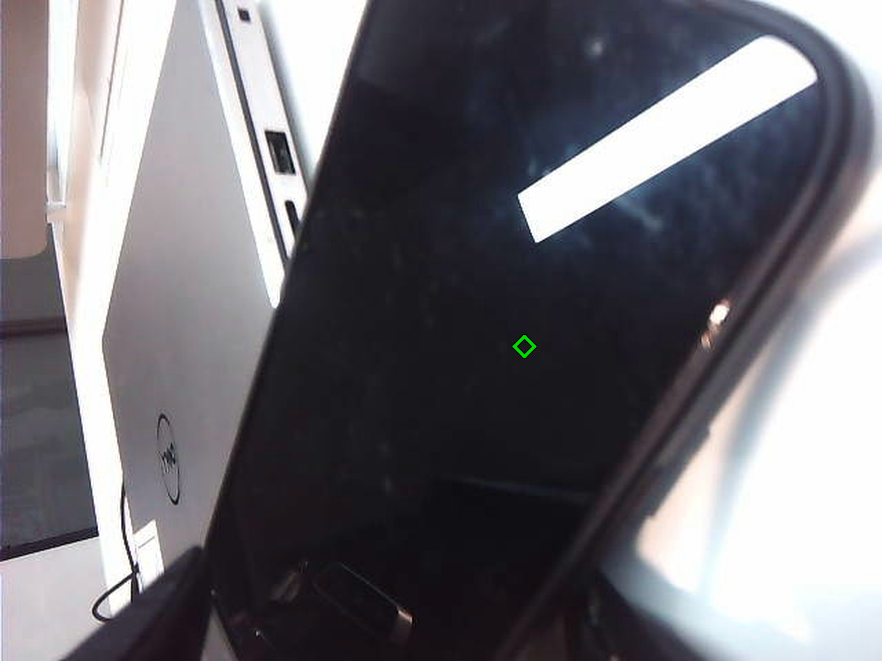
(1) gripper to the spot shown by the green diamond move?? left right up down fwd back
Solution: right: 0.019 meters, up: 0.034 meters, forward: 0.011 meters
